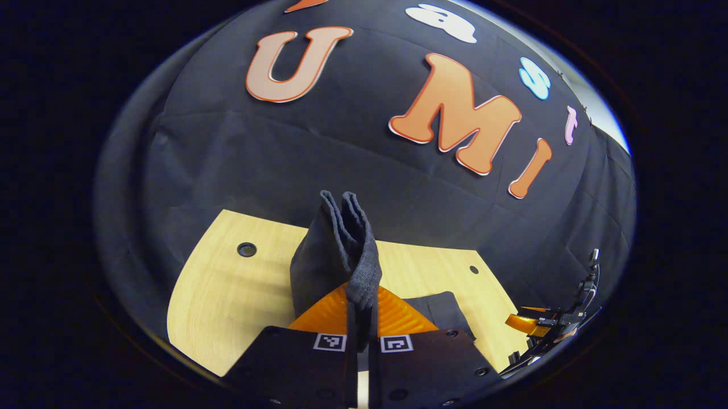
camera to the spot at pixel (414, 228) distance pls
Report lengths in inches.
The depth is 26.9 inches.

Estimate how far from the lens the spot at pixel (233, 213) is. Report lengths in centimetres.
55.3 centimetres, roughly.

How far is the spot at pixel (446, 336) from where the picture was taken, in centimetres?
Close to 5.8 centimetres.

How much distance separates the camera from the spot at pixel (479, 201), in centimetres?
Close to 60.0 centimetres.

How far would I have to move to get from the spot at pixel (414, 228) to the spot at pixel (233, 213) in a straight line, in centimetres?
69.5 centimetres or so.

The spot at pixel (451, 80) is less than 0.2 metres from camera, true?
No.

